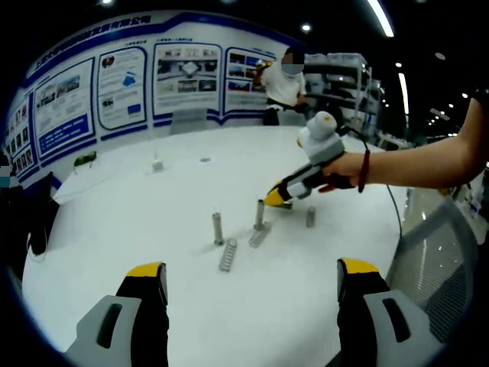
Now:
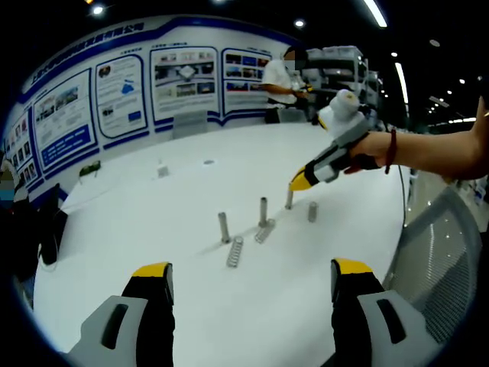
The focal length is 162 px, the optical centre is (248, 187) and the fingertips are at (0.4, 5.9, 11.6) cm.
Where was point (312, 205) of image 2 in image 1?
[310, 209]
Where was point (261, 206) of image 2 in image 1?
[258, 208]
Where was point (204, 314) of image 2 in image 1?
[196, 318]
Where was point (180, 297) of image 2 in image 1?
[172, 299]
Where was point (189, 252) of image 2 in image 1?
[182, 252]
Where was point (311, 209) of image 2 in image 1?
[309, 213]
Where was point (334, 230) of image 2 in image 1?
[331, 237]
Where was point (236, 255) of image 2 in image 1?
[230, 259]
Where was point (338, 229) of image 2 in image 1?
[335, 236]
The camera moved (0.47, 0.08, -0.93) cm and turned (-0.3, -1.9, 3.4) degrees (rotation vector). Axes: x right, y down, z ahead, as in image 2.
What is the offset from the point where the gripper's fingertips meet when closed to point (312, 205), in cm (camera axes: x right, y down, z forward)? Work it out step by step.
Same point in image 1: (310, 209)
Lens distortion: small
With the camera's turn undone = (310, 209) rotated by (0.3, 1.9, -3.4) degrees = (317, 205)
Shift in x = 317 − 312 = 5 px, too small to triangulate
Depth ≈ 32.2 cm
Right of the camera ≈ 13.4 cm
Down from the camera ≈ 3.8 cm
From the fingertips = (right, down, depth) − fingertips = (13.4, 3.8, 32.2) − (0.4, 5.9, 11.6) = (13.0, -2.1, 20.6) cm
Between the fingers? no
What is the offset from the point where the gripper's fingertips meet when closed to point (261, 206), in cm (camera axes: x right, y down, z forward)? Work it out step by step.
Same point in image 1: (258, 208)
Lens distortion: small
With the camera's turn undone = (258, 208) rotated by (0.3, 1.9, -3.4) degrees = (265, 206)
Shift in x = 265 − 261 = 4 px, too small to triangulate
Depth ≈ 27.1 cm
Right of the camera = (x − centre x) × depth ÷ focal length = (261 − 248) × 27.1 ÷ 162 = 2.2 cm
Down from the camera = (y − centre y) × depth ÷ focal length = (206 − 187) × 27.1 ÷ 162 = 3.2 cm
From the fingertips = (right, down, depth) − fingertips = (2.2, 3.2, 27.1) − (0.4, 5.9, 11.6) = (1.8, -2.7, 15.5) cm
Between the fingers? no
